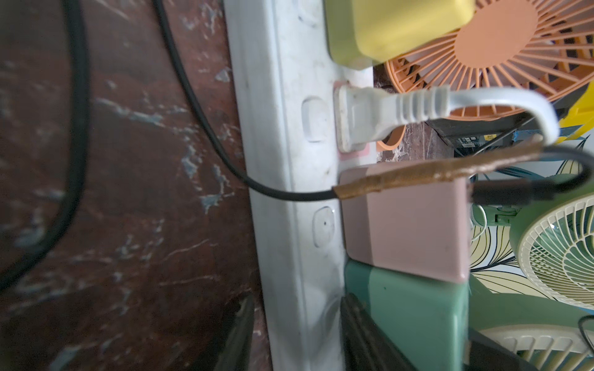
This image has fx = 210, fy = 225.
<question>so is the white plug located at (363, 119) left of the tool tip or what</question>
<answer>No.</answer>
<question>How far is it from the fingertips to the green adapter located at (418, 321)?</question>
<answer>5.1 centimetres.</answer>
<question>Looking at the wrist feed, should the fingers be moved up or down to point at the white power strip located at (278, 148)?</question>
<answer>Up.</answer>
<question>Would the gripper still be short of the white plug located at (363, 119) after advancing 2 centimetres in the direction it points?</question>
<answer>Yes.</answer>
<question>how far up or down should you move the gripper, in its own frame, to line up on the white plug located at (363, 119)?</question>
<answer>Up by 7.1 centimetres.</answer>
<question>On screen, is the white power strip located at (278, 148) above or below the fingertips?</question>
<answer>Above.</answer>
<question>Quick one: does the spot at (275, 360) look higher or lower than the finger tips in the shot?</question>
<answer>Lower.</answer>
